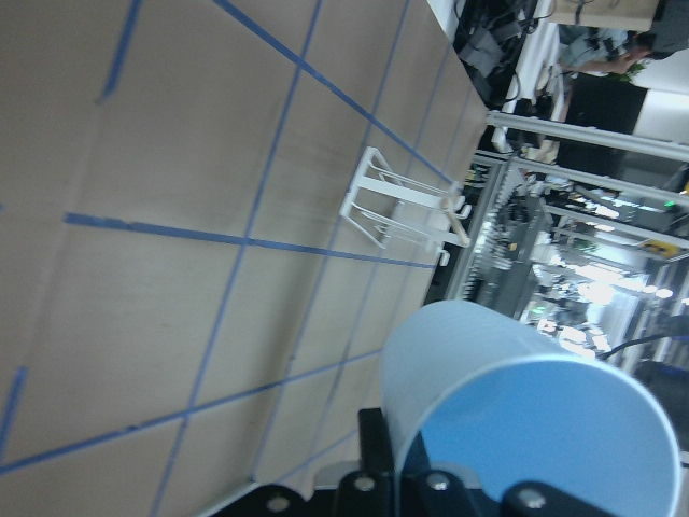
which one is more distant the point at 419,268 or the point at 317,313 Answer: the point at 419,268
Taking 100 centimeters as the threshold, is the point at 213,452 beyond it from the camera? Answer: no
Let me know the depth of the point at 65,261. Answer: about 43.1 centimeters
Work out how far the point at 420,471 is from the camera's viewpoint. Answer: about 12.0 centimeters
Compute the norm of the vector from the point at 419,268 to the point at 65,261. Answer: about 103.9 centimeters
